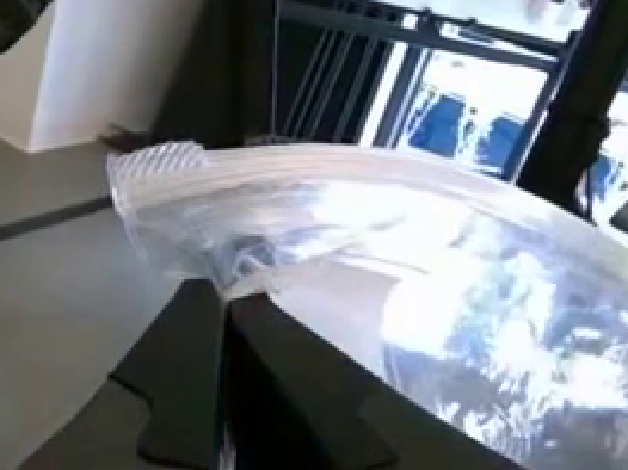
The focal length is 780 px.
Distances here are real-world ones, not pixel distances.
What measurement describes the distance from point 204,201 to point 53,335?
1.896 m

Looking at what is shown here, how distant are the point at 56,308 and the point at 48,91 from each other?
3.657 ft

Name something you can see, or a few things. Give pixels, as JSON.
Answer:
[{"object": "clear plastic bag", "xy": [452, 280]}]

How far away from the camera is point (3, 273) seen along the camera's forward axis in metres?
2.055

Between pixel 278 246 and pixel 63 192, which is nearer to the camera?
pixel 278 246

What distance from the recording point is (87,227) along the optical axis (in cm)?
246.1

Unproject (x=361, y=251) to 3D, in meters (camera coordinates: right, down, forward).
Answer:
(0.007, 0.003, 0.137)

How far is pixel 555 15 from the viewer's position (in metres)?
3.163

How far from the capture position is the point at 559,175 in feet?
2.171

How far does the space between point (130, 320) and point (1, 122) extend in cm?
124.2

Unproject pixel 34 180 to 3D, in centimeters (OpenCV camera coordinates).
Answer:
(-100.0, -19.4, 264.2)

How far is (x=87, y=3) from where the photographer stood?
271.2 cm

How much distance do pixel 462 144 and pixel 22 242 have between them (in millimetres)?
1917

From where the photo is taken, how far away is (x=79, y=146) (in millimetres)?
3031

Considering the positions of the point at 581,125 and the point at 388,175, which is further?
the point at 581,125

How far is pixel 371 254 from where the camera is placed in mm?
139

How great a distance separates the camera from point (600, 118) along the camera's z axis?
0.646 metres

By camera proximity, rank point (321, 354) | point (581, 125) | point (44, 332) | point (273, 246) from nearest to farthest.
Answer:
point (321, 354)
point (273, 246)
point (581, 125)
point (44, 332)
